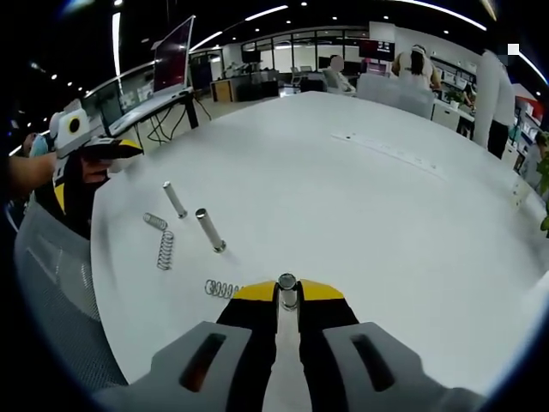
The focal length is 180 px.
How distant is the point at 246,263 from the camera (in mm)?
182

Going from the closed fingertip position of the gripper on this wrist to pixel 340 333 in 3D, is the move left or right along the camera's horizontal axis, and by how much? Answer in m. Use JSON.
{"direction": "right", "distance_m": 0.017}

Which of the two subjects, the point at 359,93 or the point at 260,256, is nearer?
the point at 260,256

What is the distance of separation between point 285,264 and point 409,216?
7.13 inches

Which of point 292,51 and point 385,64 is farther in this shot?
point 292,51

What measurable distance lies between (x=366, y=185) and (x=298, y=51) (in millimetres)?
6403

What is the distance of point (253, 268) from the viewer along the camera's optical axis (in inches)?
6.94

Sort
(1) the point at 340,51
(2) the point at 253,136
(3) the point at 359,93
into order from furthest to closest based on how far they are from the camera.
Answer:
(1) the point at 340,51, (3) the point at 359,93, (2) the point at 253,136

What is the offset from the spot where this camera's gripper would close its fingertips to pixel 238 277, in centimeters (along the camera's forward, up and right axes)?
(4.3, -1.4, -4.8)

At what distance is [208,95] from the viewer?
4.84 meters

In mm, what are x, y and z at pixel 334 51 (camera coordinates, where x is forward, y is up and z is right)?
(4039, 4706, 1641)

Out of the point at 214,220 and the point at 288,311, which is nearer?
the point at 288,311

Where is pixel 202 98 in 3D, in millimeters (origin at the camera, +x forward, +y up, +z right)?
(4818, 3379, -2611)

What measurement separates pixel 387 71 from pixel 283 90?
341.4cm

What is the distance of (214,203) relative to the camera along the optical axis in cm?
25.4

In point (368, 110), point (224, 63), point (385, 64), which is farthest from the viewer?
point (224, 63)

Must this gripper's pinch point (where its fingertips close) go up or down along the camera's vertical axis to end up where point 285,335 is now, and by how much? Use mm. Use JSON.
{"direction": "down", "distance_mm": 51}

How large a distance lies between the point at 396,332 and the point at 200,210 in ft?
0.72

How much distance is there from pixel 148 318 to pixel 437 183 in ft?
1.61

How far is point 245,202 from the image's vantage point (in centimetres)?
25.2

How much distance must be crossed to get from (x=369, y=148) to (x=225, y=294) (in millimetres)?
381

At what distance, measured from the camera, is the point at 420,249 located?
0.552 ft

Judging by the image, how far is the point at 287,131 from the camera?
1.435 feet

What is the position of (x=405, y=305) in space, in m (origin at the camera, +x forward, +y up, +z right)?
(0.126, -0.100, 0.120)

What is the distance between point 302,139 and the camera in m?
0.40

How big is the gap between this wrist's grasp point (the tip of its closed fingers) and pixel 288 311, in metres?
0.04

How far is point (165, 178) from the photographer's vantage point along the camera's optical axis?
1.062 ft
